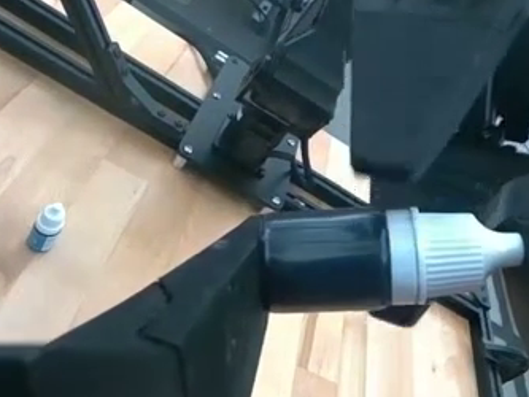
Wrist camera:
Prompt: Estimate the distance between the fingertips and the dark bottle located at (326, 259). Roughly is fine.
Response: 2 centimeters

